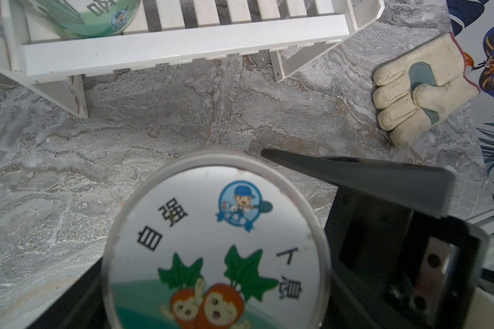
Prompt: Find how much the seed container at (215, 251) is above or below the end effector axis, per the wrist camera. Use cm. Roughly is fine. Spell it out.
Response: Up by two centimetres

